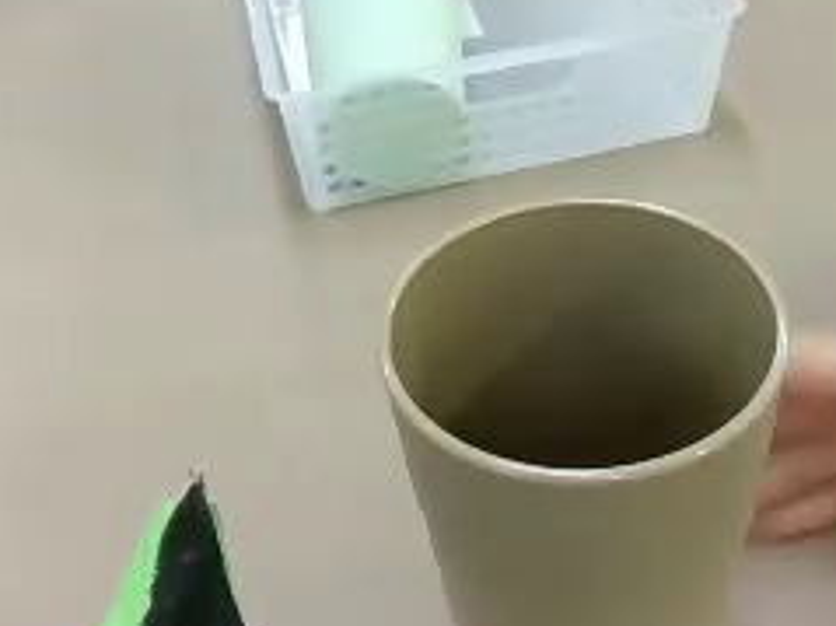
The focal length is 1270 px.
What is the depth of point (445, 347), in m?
0.29
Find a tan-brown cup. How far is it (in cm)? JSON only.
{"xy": [589, 487], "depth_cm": 23.0}
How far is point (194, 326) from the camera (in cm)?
49.5
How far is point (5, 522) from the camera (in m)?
0.41
